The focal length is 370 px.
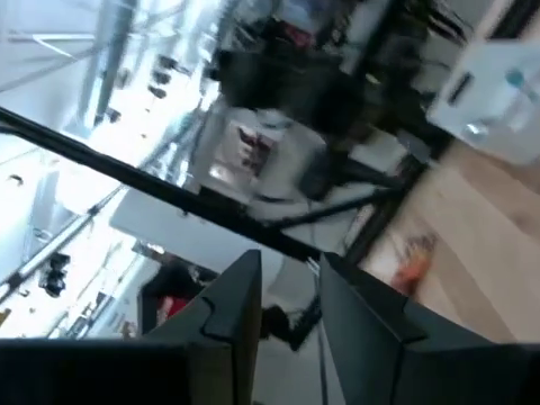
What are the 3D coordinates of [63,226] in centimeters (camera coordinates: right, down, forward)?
(-212.3, 24.9, 368.7)

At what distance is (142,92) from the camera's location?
429.6 cm

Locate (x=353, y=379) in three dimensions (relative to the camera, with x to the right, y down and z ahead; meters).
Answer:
(0.018, 0.038, 0.078)

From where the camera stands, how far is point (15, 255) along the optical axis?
3.281 m

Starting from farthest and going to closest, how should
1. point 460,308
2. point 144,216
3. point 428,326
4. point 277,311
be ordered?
1. point 144,216
2. point 277,311
3. point 460,308
4. point 428,326

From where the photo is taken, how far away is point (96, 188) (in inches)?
154.95

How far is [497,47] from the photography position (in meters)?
0.559

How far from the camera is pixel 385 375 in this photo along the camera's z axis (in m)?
0.064

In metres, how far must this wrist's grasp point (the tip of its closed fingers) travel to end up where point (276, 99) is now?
0.333

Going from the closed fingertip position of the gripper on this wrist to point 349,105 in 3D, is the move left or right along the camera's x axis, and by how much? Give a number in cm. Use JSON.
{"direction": "right", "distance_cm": 8.0}

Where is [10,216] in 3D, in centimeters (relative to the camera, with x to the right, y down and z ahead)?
(-223.8, 12.1, 307.2)

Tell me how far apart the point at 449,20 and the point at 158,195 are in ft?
4.439

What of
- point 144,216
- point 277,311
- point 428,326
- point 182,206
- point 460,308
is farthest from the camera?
point 144,216

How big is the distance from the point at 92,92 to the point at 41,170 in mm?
885

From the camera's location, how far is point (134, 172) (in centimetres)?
78.3

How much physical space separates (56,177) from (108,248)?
1.515m

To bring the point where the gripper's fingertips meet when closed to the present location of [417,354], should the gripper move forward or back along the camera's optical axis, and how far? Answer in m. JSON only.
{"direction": "back", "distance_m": 0.055}

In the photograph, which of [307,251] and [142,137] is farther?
[142,137]

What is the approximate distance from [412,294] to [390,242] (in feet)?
0.516

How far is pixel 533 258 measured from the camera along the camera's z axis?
0.424 m

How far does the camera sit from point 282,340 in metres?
0.955

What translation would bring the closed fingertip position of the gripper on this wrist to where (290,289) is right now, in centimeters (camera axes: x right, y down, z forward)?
(21.4, 92.2, 385.3)

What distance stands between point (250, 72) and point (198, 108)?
4.956m

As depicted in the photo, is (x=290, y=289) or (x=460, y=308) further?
(x=290, y=289)

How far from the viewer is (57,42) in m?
3.010

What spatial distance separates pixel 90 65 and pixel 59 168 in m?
1.034

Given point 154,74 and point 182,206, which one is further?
point 154,74
